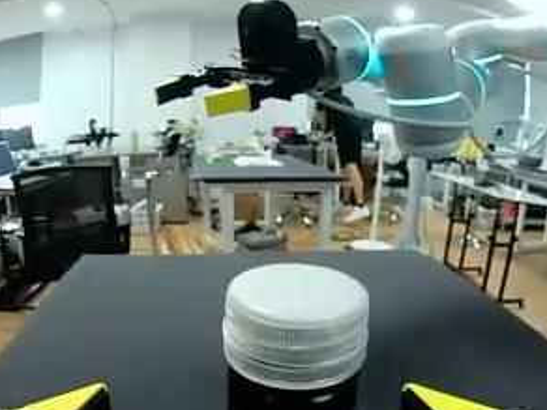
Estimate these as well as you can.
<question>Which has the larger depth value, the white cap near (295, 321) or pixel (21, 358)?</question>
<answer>pixel (21, 358)</answer>
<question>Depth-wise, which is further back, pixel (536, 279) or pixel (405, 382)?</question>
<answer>pixel (536, 279)</answer>
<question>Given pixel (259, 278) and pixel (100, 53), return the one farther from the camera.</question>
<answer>pixel (100, 53)</answer>
